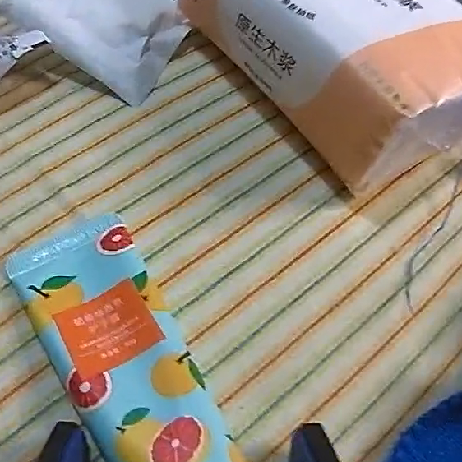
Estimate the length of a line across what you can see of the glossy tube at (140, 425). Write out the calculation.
True size ~ 3.1 cm
Edge pixels: (96, 448), (210, 390)
Size in pixels = sqrt((210 - 96)**2 + (448 - 390)**2) = 128 px
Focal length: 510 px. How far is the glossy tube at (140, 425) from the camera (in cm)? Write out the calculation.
Distance from the camera = focal length * true size / size in pixels = 510 * 3.1 / 128 = 12.4 cm
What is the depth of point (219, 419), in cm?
11.5
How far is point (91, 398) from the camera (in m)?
0.12
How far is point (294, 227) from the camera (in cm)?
15.5
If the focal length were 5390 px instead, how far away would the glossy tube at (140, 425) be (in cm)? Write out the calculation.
Distance from the camera = focal length * true size / size in pixels = 5390 * 3.1 / 128 = 130.5 cm
